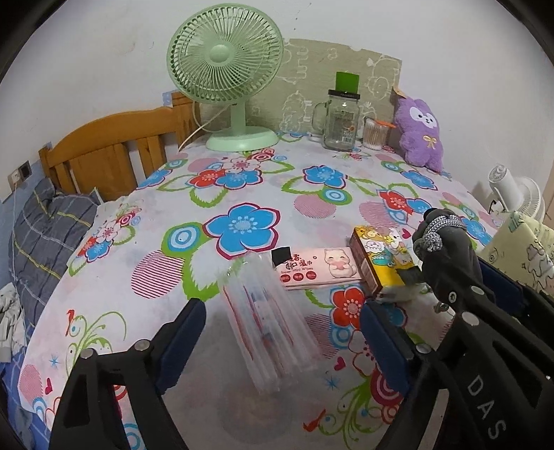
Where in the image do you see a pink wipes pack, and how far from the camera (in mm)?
[318,268], 179 mm

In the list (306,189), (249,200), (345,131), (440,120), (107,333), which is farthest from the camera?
(440,120)

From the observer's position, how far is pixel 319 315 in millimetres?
152

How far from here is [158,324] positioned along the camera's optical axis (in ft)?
0.458

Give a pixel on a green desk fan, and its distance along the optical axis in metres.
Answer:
(226, 83), 0.325 metres

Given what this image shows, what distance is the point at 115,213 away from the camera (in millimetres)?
258

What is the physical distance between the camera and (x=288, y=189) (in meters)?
0.306

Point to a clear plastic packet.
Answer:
(269, 319)

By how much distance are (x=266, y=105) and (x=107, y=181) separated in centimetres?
66.0

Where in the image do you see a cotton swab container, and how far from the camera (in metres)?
(372, 133), 0.486 metres

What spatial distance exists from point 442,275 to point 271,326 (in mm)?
102

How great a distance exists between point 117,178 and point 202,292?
2.510 ft

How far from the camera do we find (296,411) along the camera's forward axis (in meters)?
0.096

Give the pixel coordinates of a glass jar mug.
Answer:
(341,118)

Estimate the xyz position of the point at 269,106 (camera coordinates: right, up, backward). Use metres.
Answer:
(-0.022, 0.330, -0.543)

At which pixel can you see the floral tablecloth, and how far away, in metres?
(243, 193), 0.296 metres

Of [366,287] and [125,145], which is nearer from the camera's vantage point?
[366,287]

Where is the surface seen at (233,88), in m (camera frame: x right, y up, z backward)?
(-0.079, 0.251, -0.335)

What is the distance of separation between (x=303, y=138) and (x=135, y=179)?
0.617 m

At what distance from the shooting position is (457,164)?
1.820 feet

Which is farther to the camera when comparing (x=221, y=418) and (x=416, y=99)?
(x=416, y=99)

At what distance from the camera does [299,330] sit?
121mm

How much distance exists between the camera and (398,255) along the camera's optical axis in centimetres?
17.2
